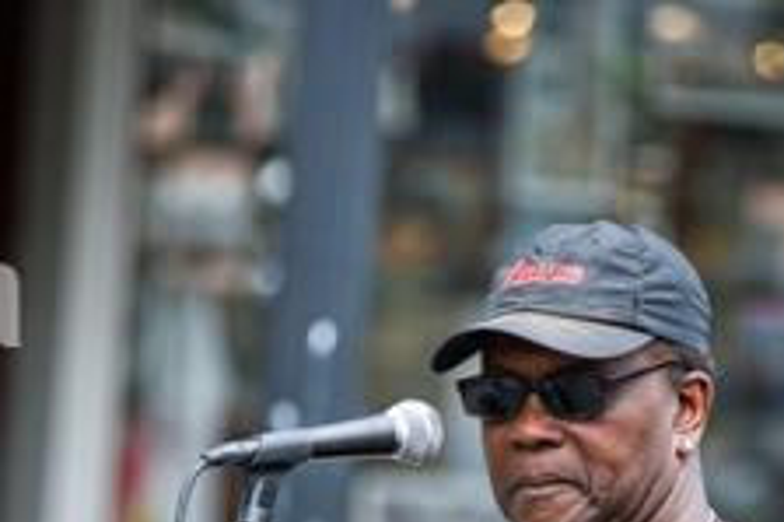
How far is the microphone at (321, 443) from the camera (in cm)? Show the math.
Opposite edges: (202, 455), (444, 437)
Real size parallel to the image plane ≈ 22.3 cm
Apparent size = √((444 − 202)² + (455 − 437)²) = 243 px
Focal length ≈ 7010 px
Depth = focal length × real size ÷ apparent size = 7010 × 22.3 ÷ 243 = 643.3 cm
